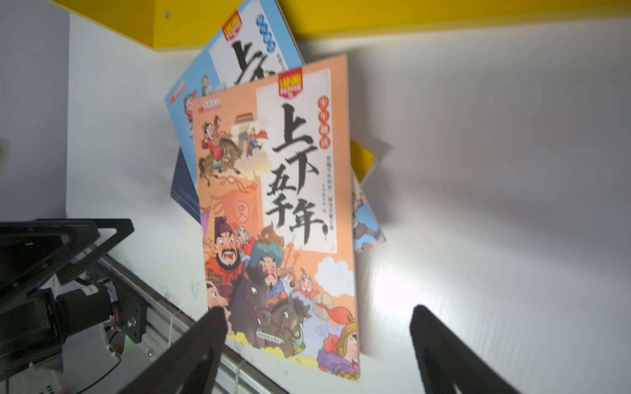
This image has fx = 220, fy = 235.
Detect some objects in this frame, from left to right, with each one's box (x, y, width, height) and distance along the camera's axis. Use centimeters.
blue comic book: [165, 0, 138, 185]; 20.4 cm
dark blue book: [171, 149, 30, 74]; 27.0 cm
orange comic book: [193, 55, 166, 325]; 19.7 cm
yellow panel: [350, 139, 25, 43]; 17.6 cm

